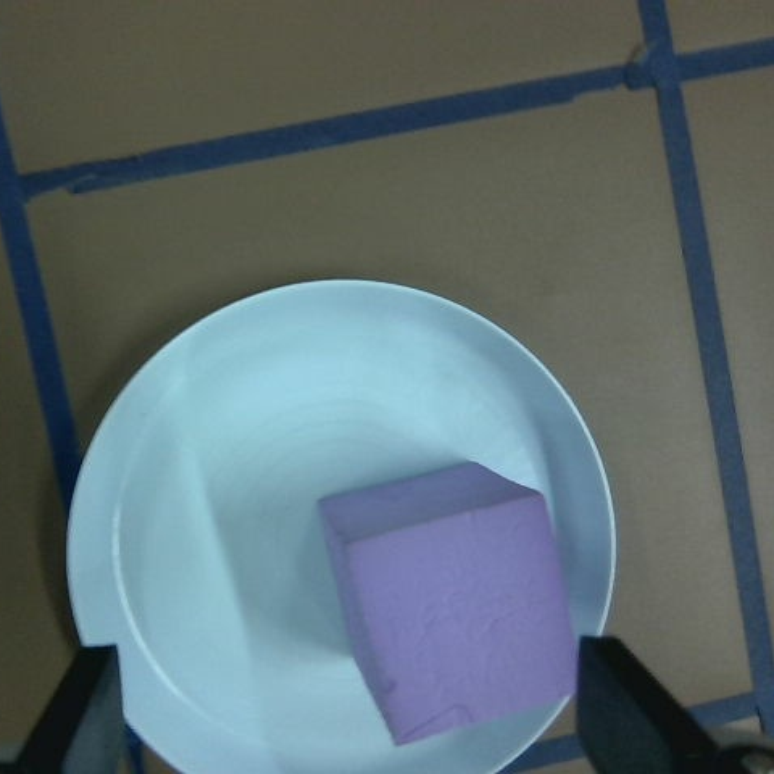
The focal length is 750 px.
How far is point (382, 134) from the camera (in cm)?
26.5
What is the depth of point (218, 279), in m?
0.264
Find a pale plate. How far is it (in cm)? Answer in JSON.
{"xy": [312, 391], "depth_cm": 26.5}
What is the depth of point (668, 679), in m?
0.283
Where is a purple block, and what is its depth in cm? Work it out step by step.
Location: (444, 555)
Edges: (425, 476), (483, 719)
Apparent span = sqrt((483 - 425)^2 + (719 - 476)^2) = 250 px
Real span ≈ 7.8 cm
Depth = focal length * real span / apparent span = 750 * 7.8 / 250 = 23.4 cm
